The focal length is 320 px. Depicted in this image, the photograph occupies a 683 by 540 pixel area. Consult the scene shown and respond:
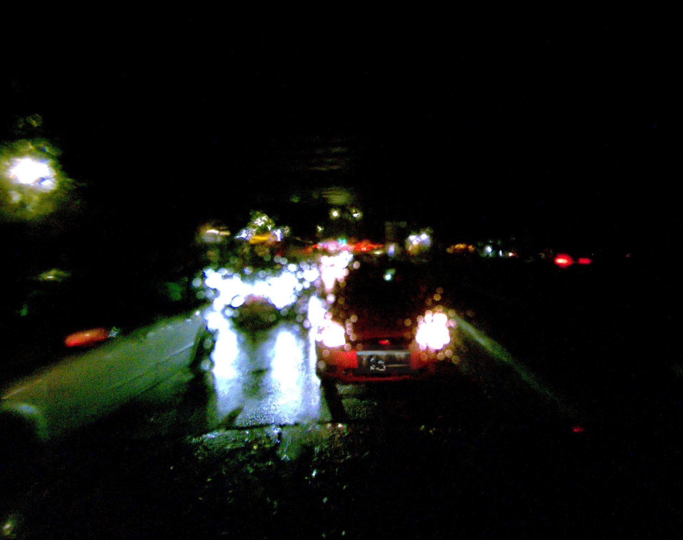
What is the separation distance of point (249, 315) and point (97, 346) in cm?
560

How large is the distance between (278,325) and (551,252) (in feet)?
154

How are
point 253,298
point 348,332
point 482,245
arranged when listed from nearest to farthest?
point 348,332
point 253,298
point 482,245

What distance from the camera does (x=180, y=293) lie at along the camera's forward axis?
14.9 feet

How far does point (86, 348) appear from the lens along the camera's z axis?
302cm

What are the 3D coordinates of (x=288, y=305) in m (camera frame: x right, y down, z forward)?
(-1.32, 0.91, 8.68)

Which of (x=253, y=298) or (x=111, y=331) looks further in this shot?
(x=253, y=298)

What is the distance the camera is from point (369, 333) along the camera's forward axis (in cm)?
364

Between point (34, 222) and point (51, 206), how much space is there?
2.80 ft

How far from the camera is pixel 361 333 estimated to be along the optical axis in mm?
3619

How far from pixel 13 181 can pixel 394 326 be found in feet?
46.6

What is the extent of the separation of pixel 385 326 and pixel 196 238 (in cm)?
2124

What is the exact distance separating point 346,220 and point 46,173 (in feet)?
202

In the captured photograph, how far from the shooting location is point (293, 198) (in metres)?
20.3

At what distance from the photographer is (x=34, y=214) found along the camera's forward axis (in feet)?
41.1

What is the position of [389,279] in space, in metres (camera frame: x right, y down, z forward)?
(0.77, 0.14, 5.08)

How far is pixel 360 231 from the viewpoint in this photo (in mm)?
70982

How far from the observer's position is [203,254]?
23.1 metres

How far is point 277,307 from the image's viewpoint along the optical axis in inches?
340

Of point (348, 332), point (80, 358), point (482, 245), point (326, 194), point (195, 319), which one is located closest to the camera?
point (80, 358)

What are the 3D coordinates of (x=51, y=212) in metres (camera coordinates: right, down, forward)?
(-10.38, -2.13, 13.13)

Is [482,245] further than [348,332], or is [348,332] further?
[482,245]

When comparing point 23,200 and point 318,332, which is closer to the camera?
point 318,332
